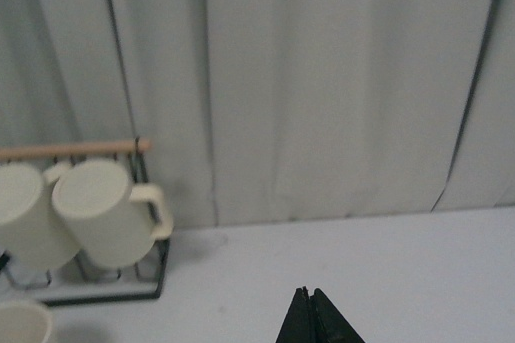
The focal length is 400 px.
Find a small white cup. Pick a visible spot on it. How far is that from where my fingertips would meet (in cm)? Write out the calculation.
Where the fingertips would meet: at (291, 296), depth ≈ 10.0 cm
Small white cup: at (7, 202), depth ≈ 37.1 cm
Forward = object depth - fingertip depth = 37.1 - 10.0 = 27.1 cm
Right of the fingertips ≈ -24.6 cm
Down from the fingertips ≈ -2.7 cm
Total distance = √(forward² + right² + down²) = √(27.1² + (-24.6)² + (-2.7)²) = 36.7 cm
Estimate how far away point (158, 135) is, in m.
0.503
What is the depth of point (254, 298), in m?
0.477
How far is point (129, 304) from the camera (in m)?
0.473
